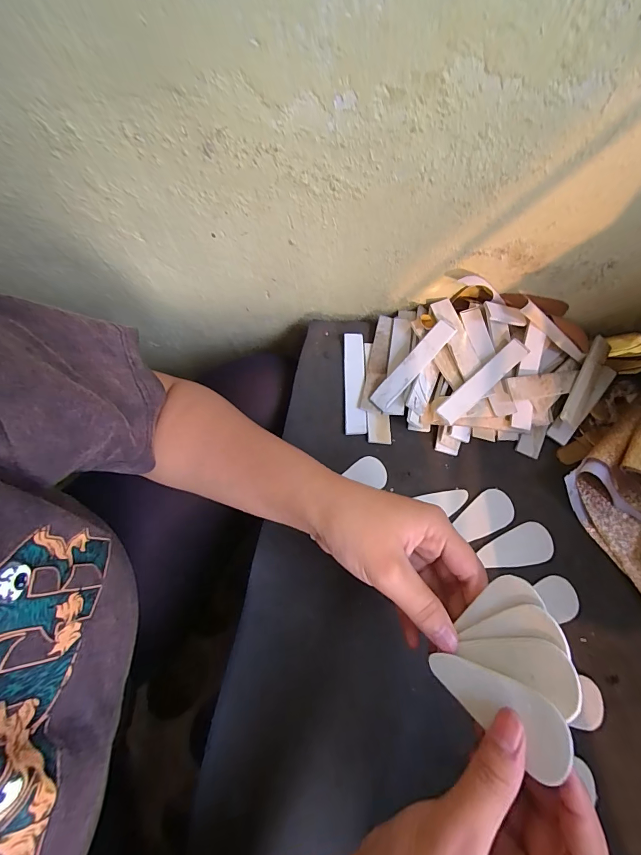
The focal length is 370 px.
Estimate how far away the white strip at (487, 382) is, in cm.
33.7
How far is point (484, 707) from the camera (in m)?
0.18
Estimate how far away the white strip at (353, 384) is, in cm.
36.8
